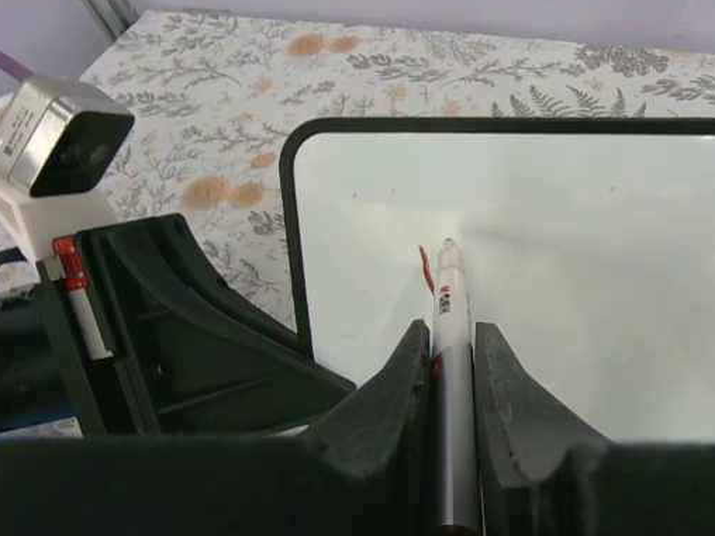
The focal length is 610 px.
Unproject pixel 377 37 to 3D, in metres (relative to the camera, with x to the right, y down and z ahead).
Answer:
(0.022, -0.230, 0.608)

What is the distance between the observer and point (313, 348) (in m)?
0.266

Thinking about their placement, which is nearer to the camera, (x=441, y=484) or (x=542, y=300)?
(x=441, y=484)

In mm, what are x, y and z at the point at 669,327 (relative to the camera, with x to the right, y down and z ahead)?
(115, 22, 211)

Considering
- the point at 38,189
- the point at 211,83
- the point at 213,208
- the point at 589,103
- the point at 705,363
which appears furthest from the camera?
the point at 211,83

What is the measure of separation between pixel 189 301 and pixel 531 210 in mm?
143

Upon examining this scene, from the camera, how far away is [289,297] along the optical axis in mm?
443

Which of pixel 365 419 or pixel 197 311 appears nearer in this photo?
pixel 365 419

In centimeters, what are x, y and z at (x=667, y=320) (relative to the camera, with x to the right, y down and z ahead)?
(11.5, 1.9, 21.0)

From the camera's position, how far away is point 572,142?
0.202 m

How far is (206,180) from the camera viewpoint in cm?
54.1

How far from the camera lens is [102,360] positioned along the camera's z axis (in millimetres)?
257

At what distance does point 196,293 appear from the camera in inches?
10.62

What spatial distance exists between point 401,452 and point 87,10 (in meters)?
0.810

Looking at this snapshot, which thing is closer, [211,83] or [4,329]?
[4,329]

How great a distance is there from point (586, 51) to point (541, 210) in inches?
14.74

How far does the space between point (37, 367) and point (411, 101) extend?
1.225 feet

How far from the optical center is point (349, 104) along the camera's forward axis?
1.818 feet

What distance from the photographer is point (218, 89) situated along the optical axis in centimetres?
62.1

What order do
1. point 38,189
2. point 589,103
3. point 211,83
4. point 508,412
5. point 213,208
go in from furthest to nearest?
point 211,83
point 213,208
point 589,103
point 38,189
point 508,412

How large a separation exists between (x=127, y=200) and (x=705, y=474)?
0.567 metres

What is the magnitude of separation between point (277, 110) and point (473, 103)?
182mm

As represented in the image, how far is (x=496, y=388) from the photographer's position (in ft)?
0.323
